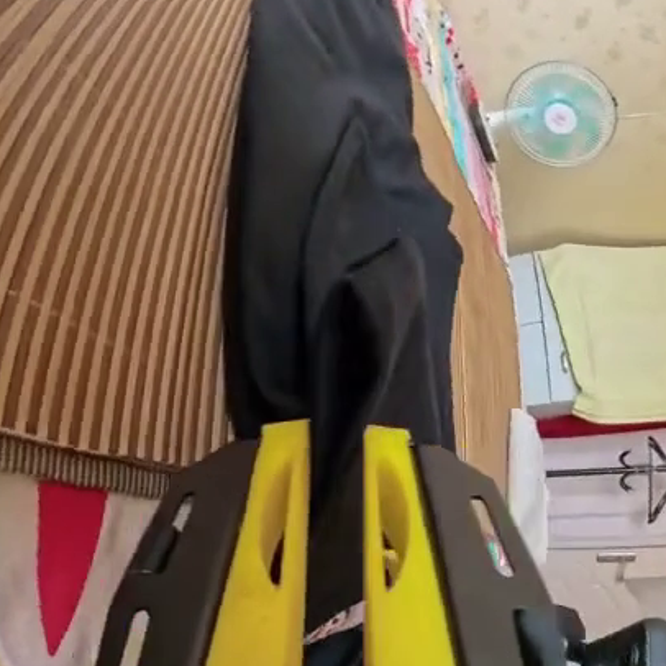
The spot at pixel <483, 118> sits 1.726 m from the camera.
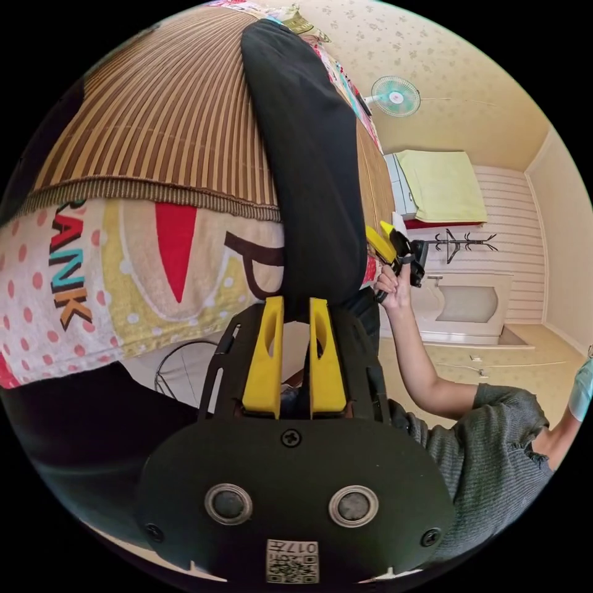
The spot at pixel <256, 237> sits 0.163 m from the camera.
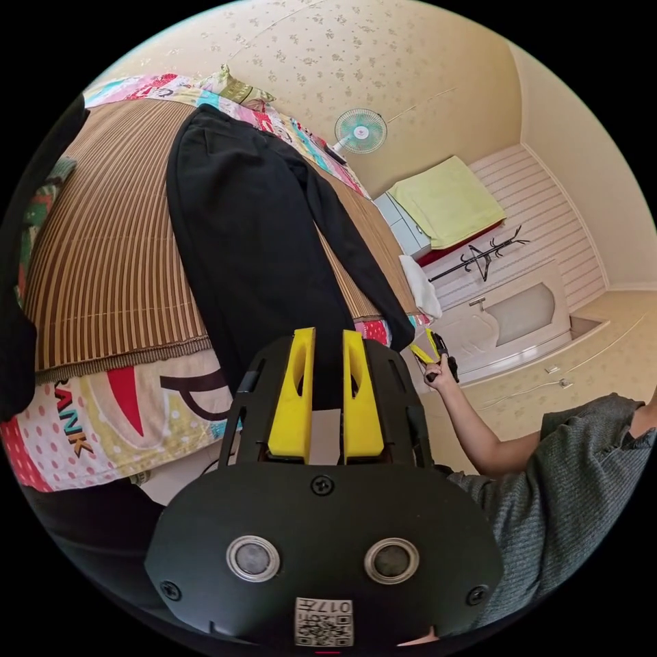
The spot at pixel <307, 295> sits 0.354 m from the camera.
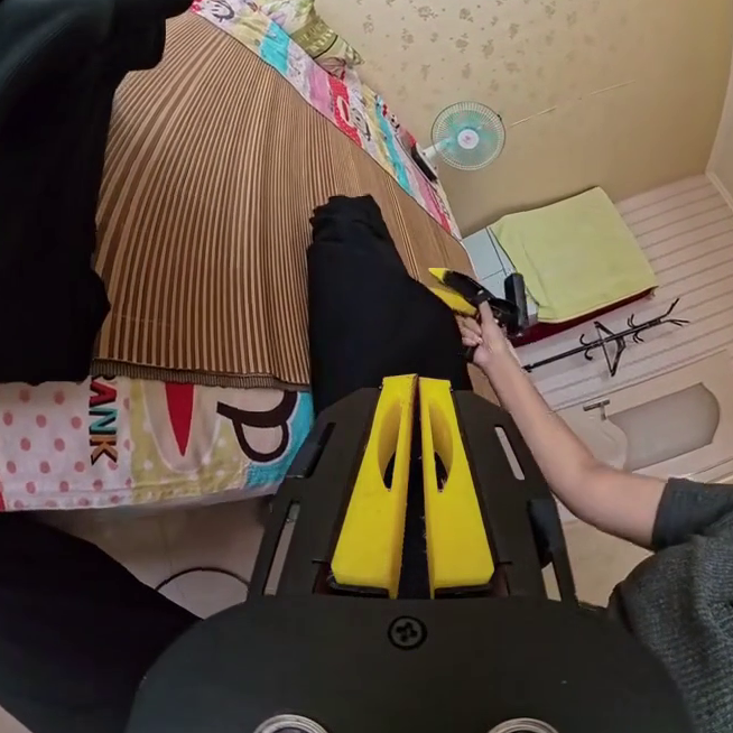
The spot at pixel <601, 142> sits 1.772 m from the camera.
